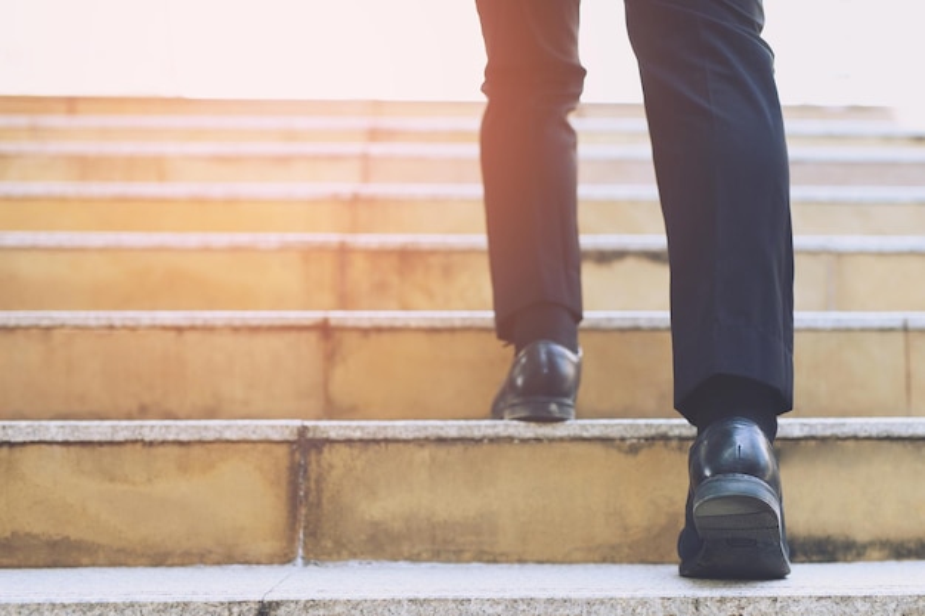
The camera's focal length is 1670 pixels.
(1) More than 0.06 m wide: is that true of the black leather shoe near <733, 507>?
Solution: yes
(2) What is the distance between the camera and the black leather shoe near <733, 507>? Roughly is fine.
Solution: 1.5 m, roughly.
